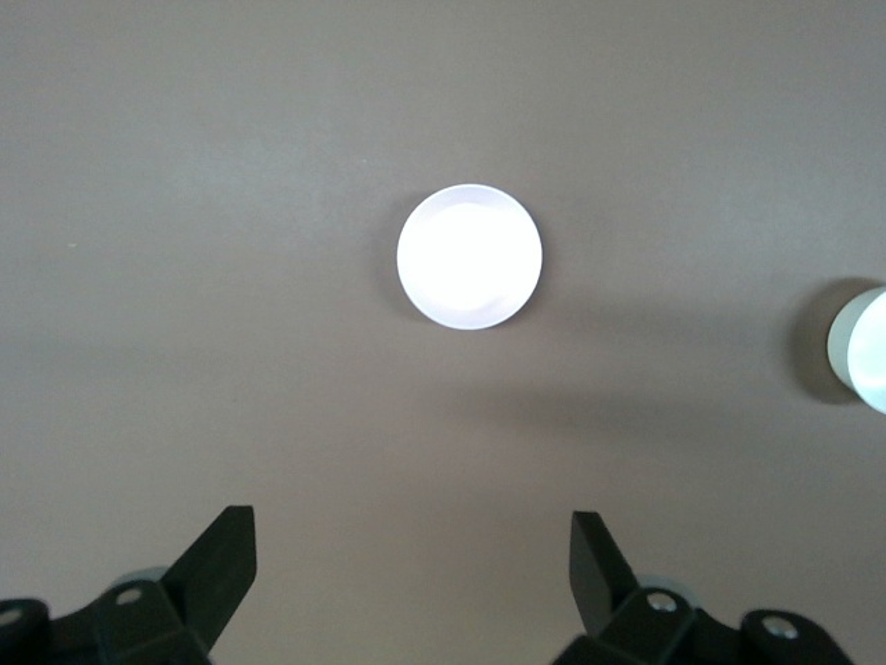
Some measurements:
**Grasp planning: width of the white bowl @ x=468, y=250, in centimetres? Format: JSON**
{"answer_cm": 12.3}

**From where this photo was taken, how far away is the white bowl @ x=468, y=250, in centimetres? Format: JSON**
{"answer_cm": 48.6}

